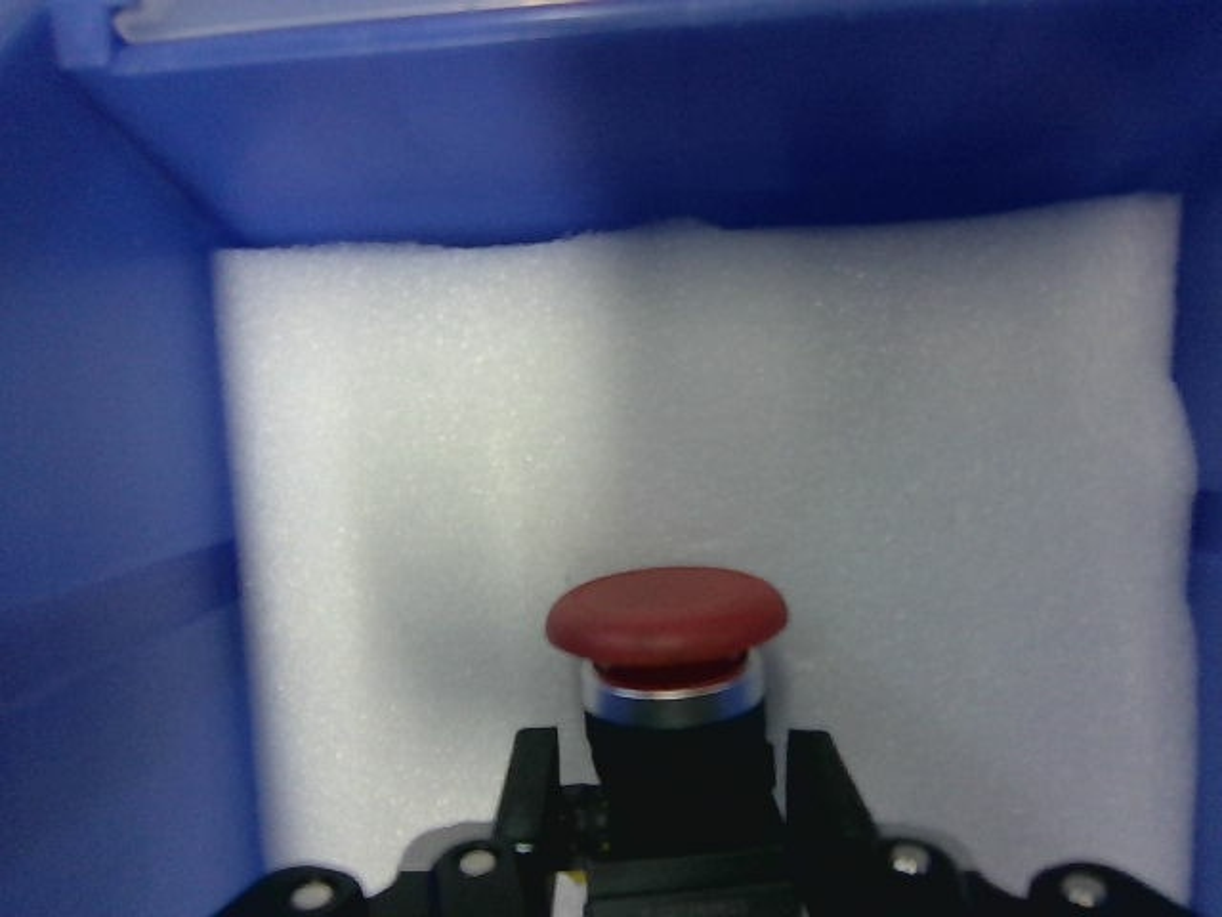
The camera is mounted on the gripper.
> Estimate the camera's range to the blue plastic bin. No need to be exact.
It's 13 cm away.
